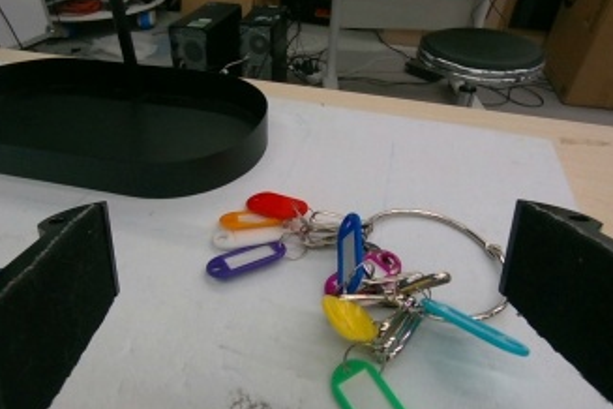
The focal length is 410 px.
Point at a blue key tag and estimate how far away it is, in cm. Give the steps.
Location: (246, 259)
Edge pixels: (209, 271), (284, 246)
Size in pixels = √((284 - 209)² + (271 - 246)²) = 79 px
True size ≈ 4.6 cm
Distance = focal length · true size / size in pixels = 410 · 4.6 / 79 = 23.9 cm
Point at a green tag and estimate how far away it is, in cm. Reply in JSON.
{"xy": [370, 404], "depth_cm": 17.3}
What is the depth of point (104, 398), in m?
0.177
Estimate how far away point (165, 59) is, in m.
2.293
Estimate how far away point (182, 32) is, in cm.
155.5
